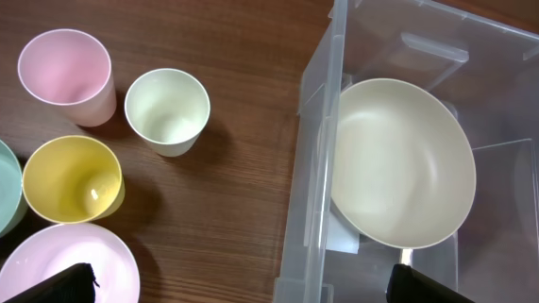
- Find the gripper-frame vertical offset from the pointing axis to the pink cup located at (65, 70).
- up by 2.6 cm
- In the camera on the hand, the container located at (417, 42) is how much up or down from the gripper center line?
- up by 5.2 cm
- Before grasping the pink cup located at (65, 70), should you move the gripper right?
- no
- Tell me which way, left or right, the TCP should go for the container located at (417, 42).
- right
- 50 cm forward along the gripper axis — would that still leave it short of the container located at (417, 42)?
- no
